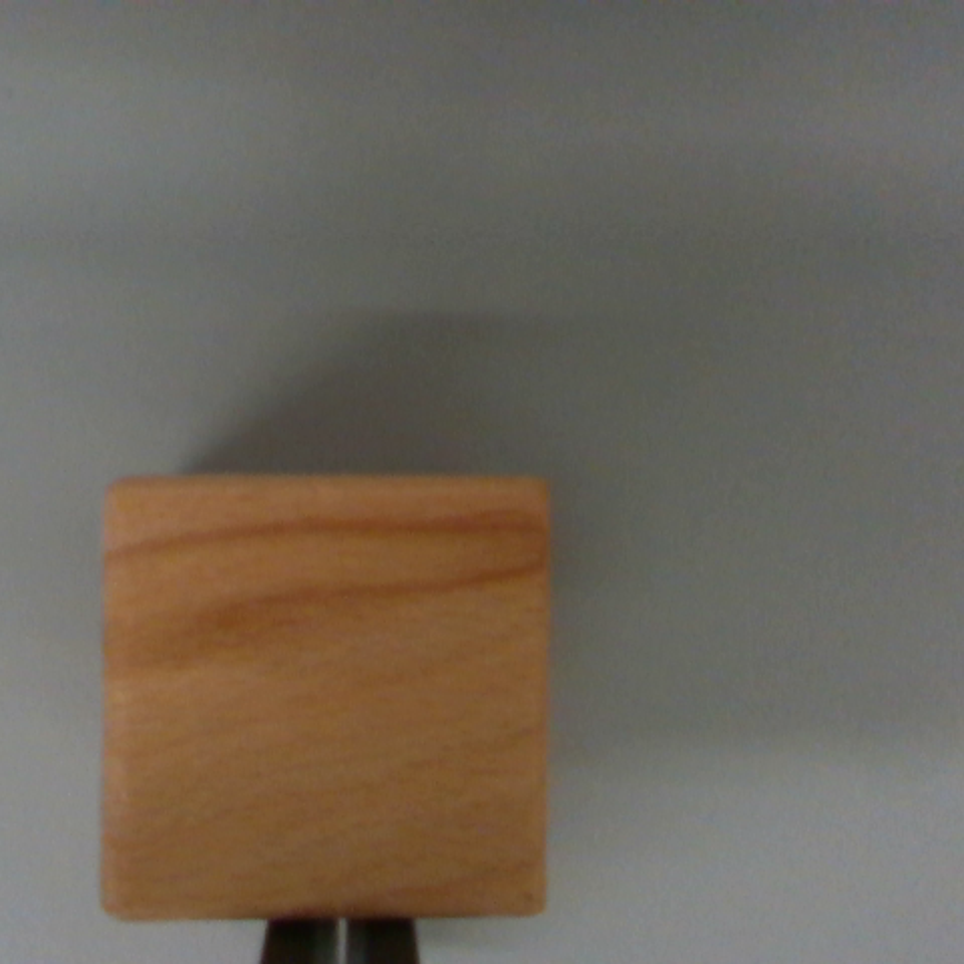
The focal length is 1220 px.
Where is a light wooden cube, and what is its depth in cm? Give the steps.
Position in the image: (326, 643)
Edge pixels: (105, 697), (547, 697)
Apparent size = 547 - 105 = 442 px
True size ~ 4.3 cm
Depth = focal length * true size / apparent size = 1220 * 4.3 / 442 = 11.9 cm
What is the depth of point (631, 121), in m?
0.162
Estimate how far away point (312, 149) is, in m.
0.160
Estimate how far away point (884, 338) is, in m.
0.165
